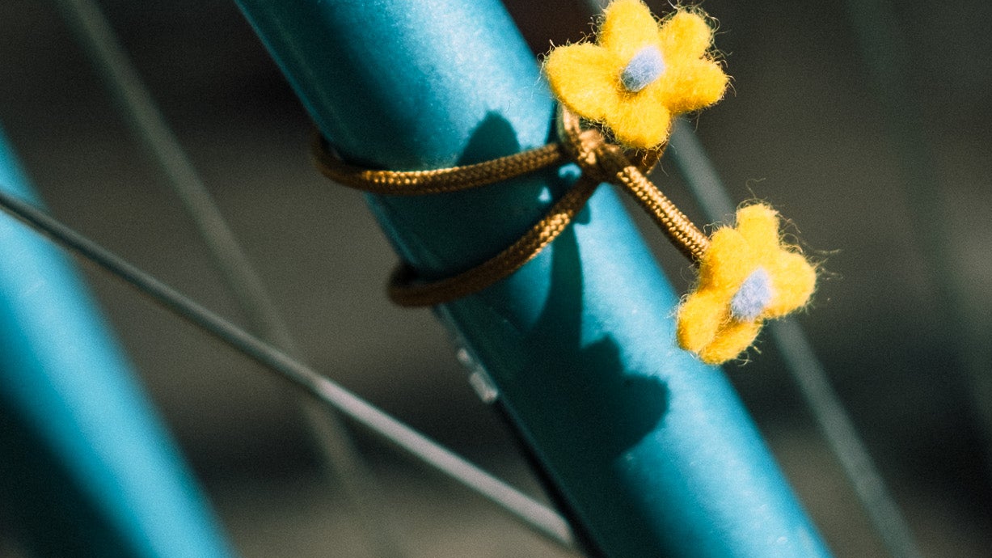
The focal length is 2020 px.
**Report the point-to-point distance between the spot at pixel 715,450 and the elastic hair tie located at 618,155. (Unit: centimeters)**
The distance is about 3.8 cm.

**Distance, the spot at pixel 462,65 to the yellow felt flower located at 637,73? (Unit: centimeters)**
Roughly 2.1 cm in a straight line.

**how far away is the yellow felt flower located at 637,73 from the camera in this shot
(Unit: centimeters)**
That's 20.0 cm.

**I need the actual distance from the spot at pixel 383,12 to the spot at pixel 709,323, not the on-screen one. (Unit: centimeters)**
I'd say 4.6 cm.

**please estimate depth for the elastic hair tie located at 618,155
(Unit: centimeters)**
Looks like 20.8 cm.

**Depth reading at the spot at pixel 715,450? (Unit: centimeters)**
It's roughly 22.7 cm from the lens.

